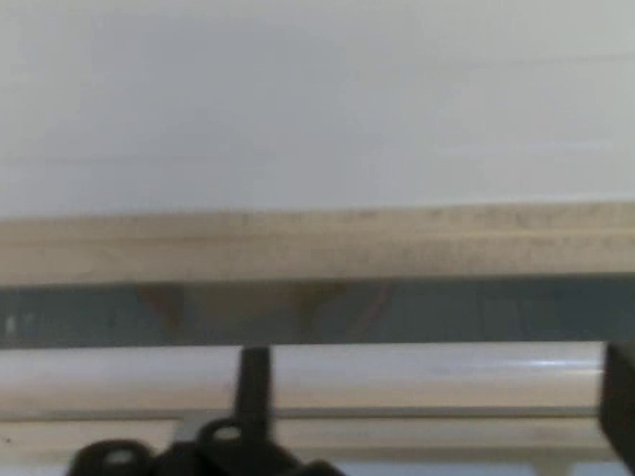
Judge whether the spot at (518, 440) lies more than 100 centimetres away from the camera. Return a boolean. false
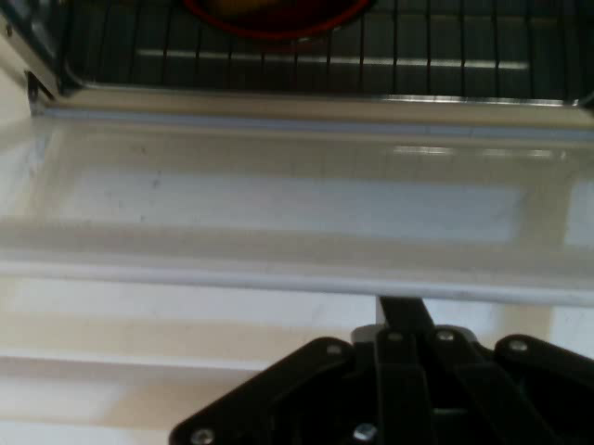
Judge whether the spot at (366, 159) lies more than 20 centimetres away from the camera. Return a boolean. true
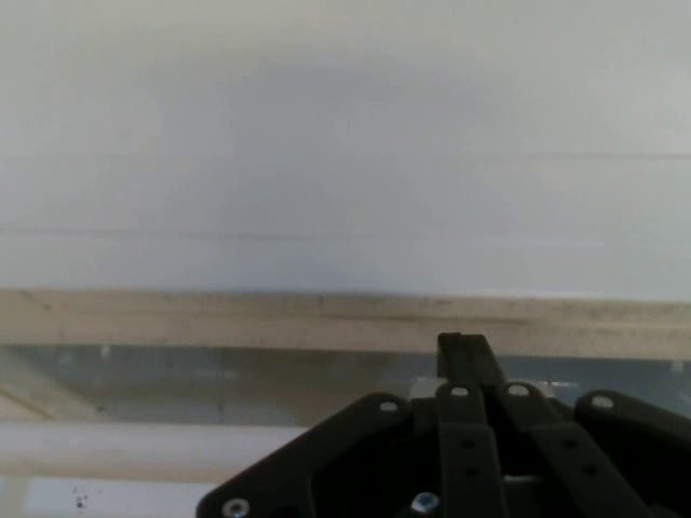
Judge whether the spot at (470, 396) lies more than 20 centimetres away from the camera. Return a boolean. false
